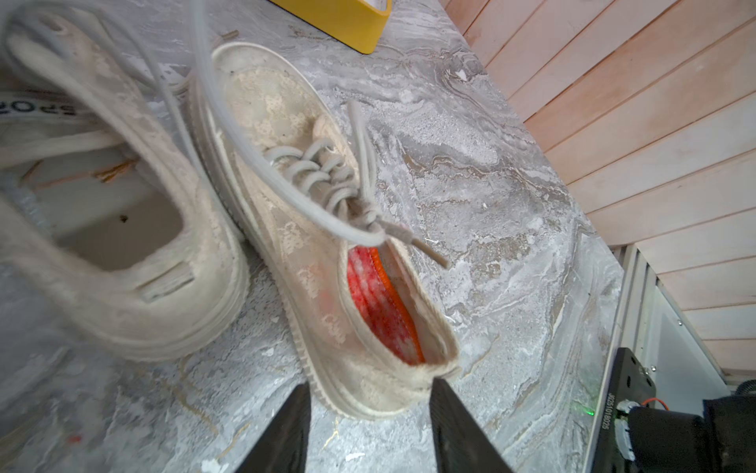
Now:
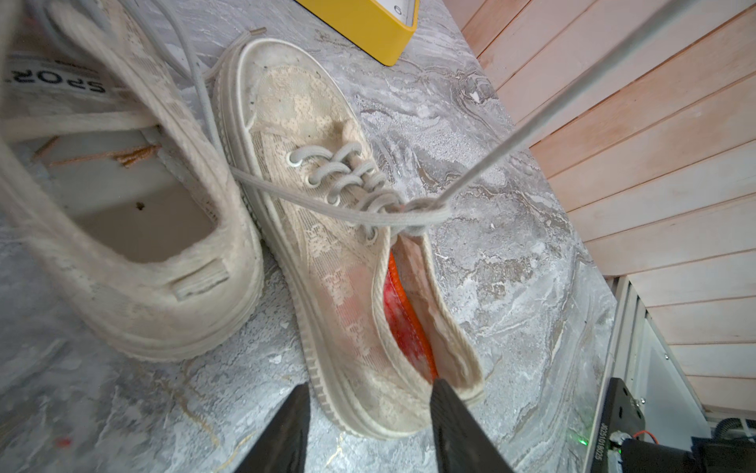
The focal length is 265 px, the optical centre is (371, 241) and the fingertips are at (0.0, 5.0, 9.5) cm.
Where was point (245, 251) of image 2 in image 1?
[221, 252]
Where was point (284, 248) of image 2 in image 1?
[263, 247]
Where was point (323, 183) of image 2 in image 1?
[294, 182]
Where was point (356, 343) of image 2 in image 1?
[331, 332]
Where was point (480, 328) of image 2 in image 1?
[475, 308]
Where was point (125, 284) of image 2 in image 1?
[100, 292]
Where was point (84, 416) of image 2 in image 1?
[91, 414]
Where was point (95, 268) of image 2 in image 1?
[73, 280]
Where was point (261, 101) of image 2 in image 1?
[230, 106]
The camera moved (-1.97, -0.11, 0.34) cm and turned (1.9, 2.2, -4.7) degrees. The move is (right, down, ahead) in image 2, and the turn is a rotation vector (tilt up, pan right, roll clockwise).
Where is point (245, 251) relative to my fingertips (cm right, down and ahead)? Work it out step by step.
Match in image 1: (221, 252)
Lens distortion: small
Corrected for the turn = (221, 252) rotated by (-1.9, -2.2, 4.7) degrees = (206, 248)
Parallax in x = 206 − 245 = -39 px
Pixels from centre = 206 − 371 = -165 px
Depth = (focal length × move right − pixels from centre × move ahead) / parallax = (265 × (-1.97) − (-165) × 0.34) / (-39) = (-522.05 − (-56.1)) / (-39) = -465.95 / (-39) = 11.9 cm
Right of the camera = (x − centre x) × depth / focal length = (245 − 371) × 11.9 / 265 = -5.7 cm
Down from the camera = (y − centre y) × depth / focal length = (251 − 241) × 11.9 / 265 = 0.4 cm
Offset = (right, down, depth) − fingertips = (-5.7, 0.4, 11.9) − (0.0, 5.0, 9.5) = (-5.7, -4.6, 2.4) cm
Between the fingers? no
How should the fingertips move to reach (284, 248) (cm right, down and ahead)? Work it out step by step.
Match in image 1: (263, 247)
Lens distortion: small
Corrected for the turn = (263, 247) rotated by (-1.9, -2.2, 4.7) degrees = (250, 247)
Parallax in x = 250 − 284 = -34 px
Pixels from centre = 250 − 371 = -121 px
Depth = (focal length × move right − pixels from centre × move ahead) / parallax = (265 × (-1.97) − (-121) × 0.34) / (-34) = (-522.05 − (-41.14)) / (-34) = -480.91 / (-34) = 14.1 cm
Right of the camera = (x − centre x) × depth / focal length = (284 − 371) × 14.1 / 265 = -4.6 cm
Down from the camera = (y − centre y) × depth / focal length = (248 − 241) × 14.1 / 265 = 0.4 cm
Offset = (right, down, depth) − fingertips = (-4.6, 0.4, 14.1) − (0.0, 5.0, 9.5) = (-4.6, -4.6, 4.6) cm
Between the fingers? no
